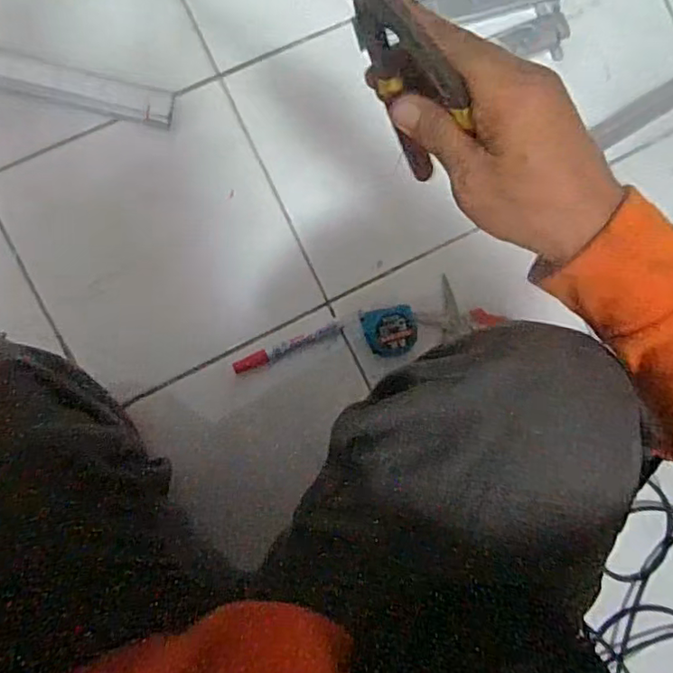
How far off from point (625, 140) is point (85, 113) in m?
0.672

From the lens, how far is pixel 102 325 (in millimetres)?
623

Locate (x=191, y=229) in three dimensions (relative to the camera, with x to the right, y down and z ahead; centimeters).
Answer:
(-17.6, -13.0, 65.2)

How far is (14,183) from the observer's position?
1.921ft

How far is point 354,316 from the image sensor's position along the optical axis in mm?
688

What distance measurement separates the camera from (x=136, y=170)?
63.3cm

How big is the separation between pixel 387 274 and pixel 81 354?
0.380 m

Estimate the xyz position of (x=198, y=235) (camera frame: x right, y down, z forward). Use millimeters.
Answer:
(-168, -123, 654)

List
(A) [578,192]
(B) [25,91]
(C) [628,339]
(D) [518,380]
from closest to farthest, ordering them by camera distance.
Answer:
(A) [578,192], (C) [628,339], (D) [518,380], (B) [25,91]

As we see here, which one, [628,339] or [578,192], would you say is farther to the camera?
[628,339]

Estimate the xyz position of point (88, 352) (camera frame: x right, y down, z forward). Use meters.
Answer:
(-0.285, 0.018, 0.613)

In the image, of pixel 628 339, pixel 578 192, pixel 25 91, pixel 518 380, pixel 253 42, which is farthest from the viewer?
pixel 253 42

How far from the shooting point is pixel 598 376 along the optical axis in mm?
342

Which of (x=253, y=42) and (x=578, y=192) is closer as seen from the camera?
(x=578, y=192)

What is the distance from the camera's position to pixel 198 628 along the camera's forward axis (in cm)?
29.5

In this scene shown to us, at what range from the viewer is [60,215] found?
1.998ft

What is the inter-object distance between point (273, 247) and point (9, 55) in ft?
1.148

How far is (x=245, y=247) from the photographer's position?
26.12 inches

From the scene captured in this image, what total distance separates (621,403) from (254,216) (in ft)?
1.507

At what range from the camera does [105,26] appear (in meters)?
0.614

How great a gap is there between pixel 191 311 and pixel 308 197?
201mm

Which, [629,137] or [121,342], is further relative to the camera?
[629,137]

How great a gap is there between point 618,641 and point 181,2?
0.972 m
